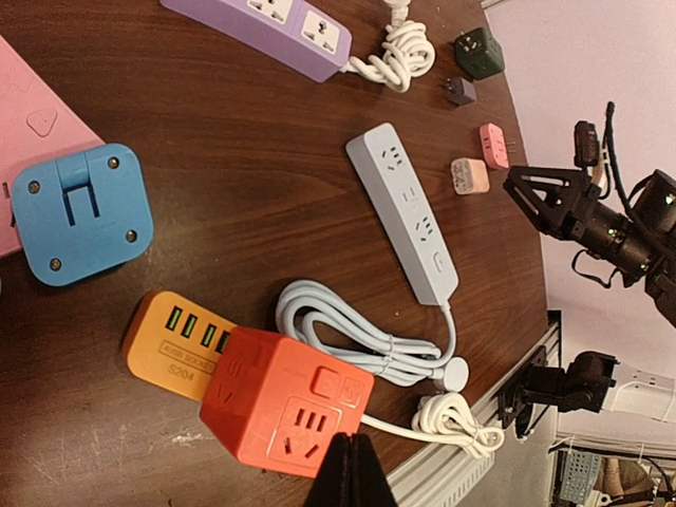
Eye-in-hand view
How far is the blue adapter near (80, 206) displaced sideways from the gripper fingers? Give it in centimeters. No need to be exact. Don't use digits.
twelve centimetres left
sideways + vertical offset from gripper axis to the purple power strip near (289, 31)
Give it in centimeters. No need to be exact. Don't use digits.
five centimetres left; fifteen centimetres up
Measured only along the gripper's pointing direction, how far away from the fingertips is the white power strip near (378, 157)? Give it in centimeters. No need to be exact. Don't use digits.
twenty-three centimetres
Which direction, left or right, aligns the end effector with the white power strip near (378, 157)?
right
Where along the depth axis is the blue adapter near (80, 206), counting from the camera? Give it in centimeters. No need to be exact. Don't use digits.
thirteen centimetres
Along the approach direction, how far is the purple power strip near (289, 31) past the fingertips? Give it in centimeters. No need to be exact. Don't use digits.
twenty-two centimetres
